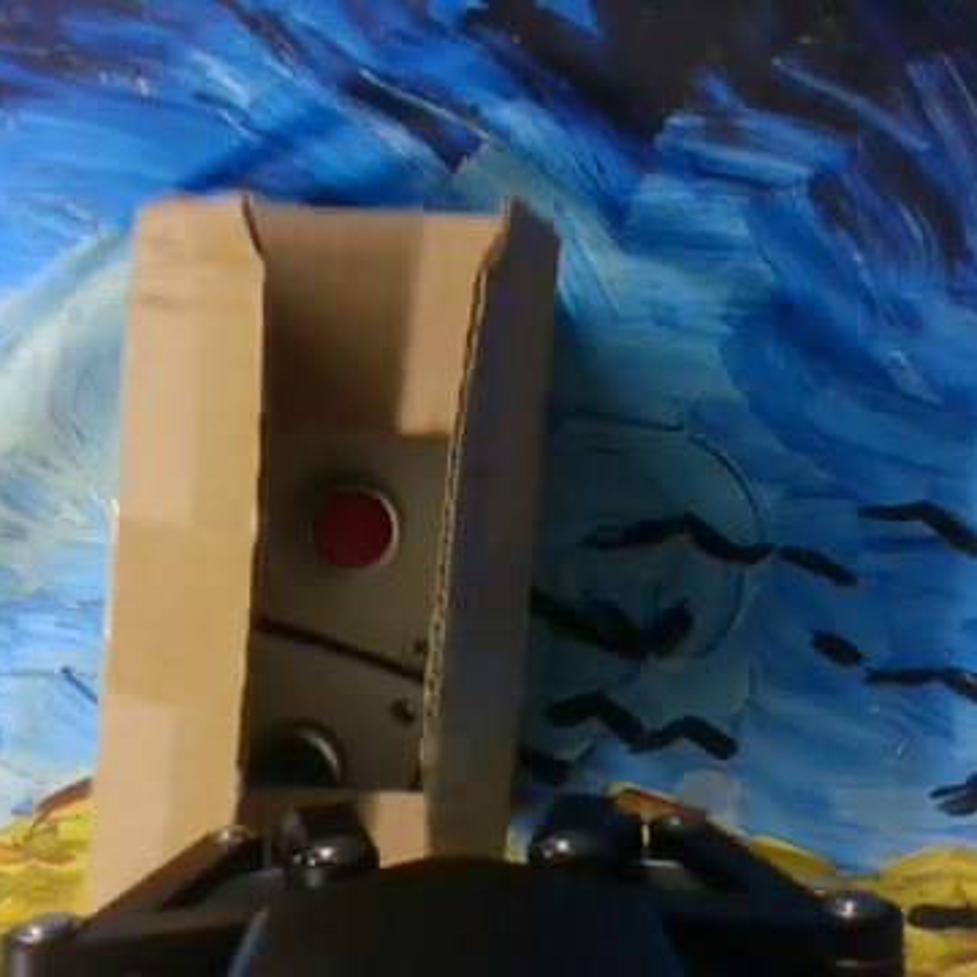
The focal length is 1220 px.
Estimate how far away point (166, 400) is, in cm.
30.2
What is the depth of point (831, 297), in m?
0.444
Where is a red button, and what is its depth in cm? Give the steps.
Position in the image: (354, 516)
Edge pixels: (313, 529), (394, 529)
Size in the image = 394 - 313 = 81 px
True size ≈ 2.4 cm
Depth = focal length × true size / size in the image = 1220 × 2.4 / 81 = 36.1 cm
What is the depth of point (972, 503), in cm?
44.8
